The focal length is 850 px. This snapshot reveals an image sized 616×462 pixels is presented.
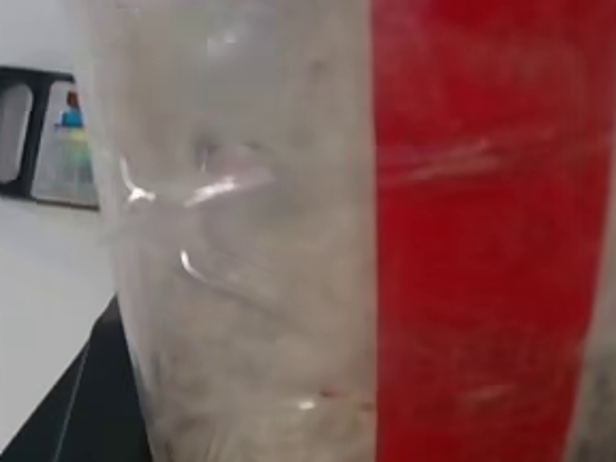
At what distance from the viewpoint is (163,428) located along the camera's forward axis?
0.065 metres

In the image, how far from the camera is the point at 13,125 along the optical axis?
1.575 ft

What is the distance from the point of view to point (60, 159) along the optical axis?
48.4cm

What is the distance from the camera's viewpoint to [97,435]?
6.5 cm

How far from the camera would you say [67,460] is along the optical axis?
63 mm
